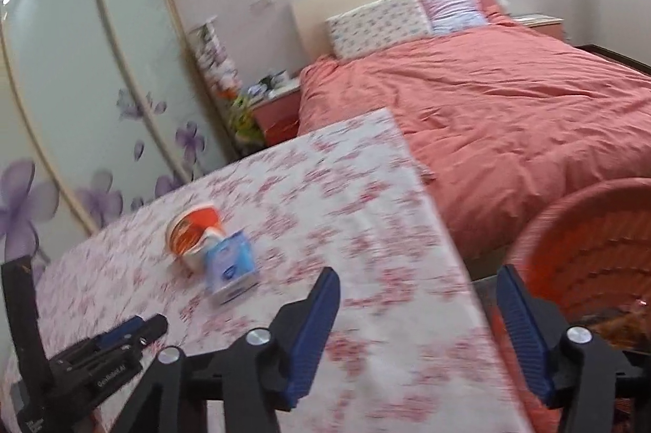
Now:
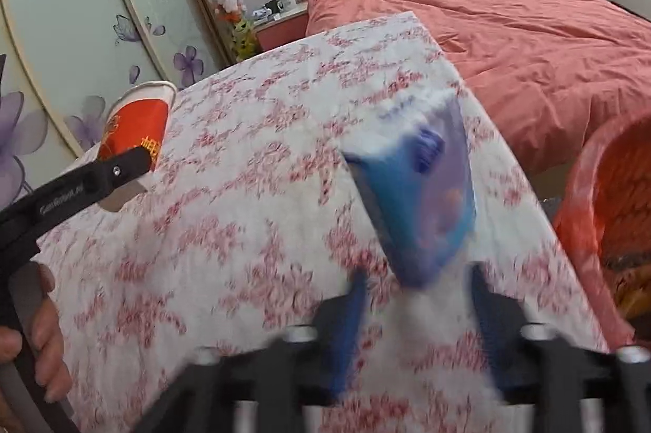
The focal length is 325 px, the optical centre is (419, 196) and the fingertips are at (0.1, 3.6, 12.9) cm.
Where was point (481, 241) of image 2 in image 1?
[422, 330]
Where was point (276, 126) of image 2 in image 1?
[273, 234]
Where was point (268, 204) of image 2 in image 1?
[270, 302]
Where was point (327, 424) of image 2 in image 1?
out of view
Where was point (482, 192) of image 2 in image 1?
[425, 291]
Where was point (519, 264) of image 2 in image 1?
[450, 347]
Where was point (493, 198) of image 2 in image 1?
[432, 296]
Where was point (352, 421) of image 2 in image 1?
out of view
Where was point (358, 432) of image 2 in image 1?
out of view
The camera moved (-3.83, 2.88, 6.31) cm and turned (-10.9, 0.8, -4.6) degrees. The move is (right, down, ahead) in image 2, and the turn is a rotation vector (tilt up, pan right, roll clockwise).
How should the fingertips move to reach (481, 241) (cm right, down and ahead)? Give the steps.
Same point in image 1: (422, 330)
Lens distortion: small
Corrected for the turn = (422, 330) rotated by (10.9, -0.8, 4.6) degrees = (410, 262)
Shift in x = 410 − 481 = -71 px
Pixels from centre = 410 − 419 = -9 px
Depth = (focal length × move right − pixels from centre × move ahead) ÷ shift = (325 × (-3.83) − (-9) × 6.31) ÷ (-71) = (-1244.75 − (-56.79)) ÷ (-71) = -1187.96 ÷ (-71) = 16.7 cm
Right of the camera = (x − centre x) × depth ÷ focal length = (481 − 419) × 16.7 ÷ 325 = 3.2 cm
Down from the camera = (y − centre y) × depth ÷ focal length = (241 − 196) × 16.7 ÷ 325 = 2.3 cm
From the fingertips = (right, down, depth) − fingertips = (3.2, 2.3, 16.7) − (0.1, 3.6, 12.9) = (3.1, -1.3, 3.8) cm
Between the fingers? no
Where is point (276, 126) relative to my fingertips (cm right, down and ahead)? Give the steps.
Same point in image 1: (273, 234)
Lens distortion: too large to triangulate
Depth by eye ≈ 27.1 cm
Right of the camera ≈ -13.1 cm
Down from the camera ≈ -6.4 cm
From the fingertips = (right, down, depth) − fingertips = (-13.1, -6.4, 27.1) − (0.1, 3.6, 12.9) = (-13.2, -10.0, 14.2) cm
Between the fingers? no
